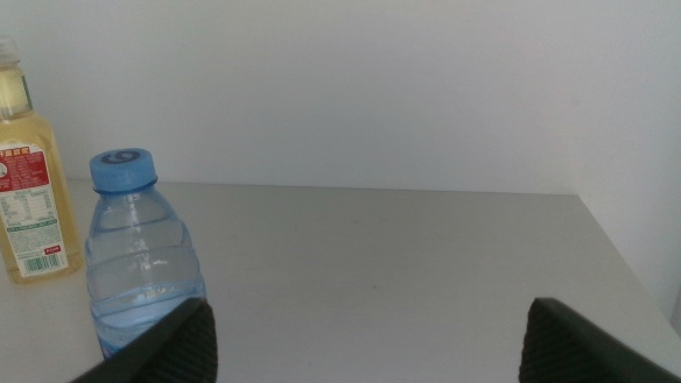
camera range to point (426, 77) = 23.7 inches
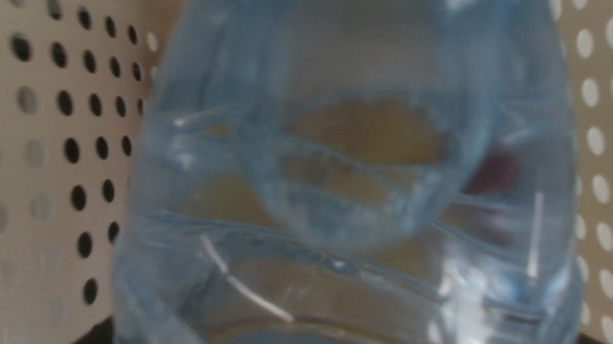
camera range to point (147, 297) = 3.8 inches
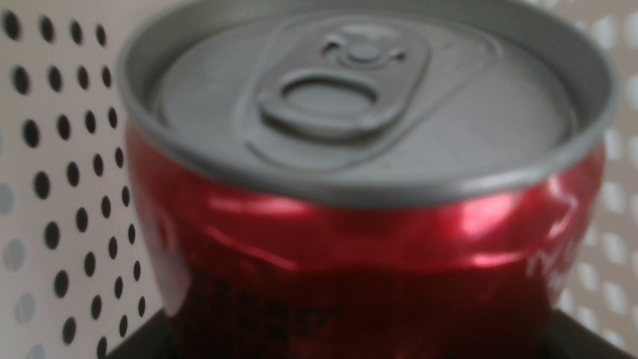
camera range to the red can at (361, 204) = 6.6 inches
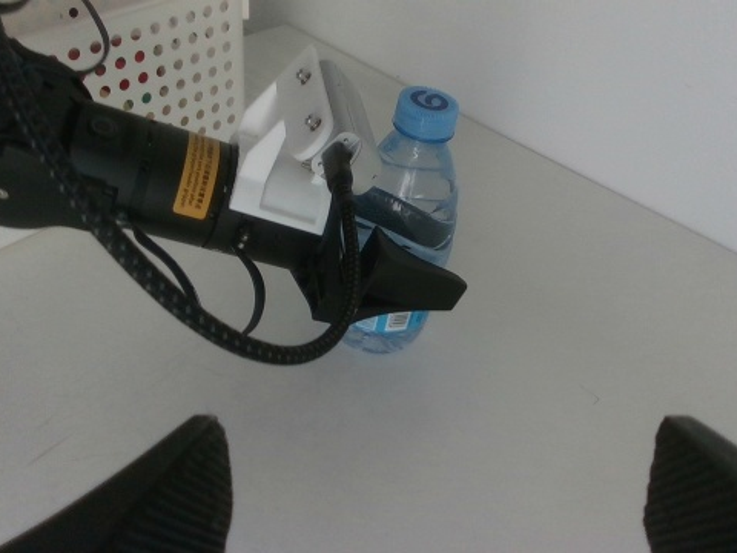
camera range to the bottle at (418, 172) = 13.8 inches
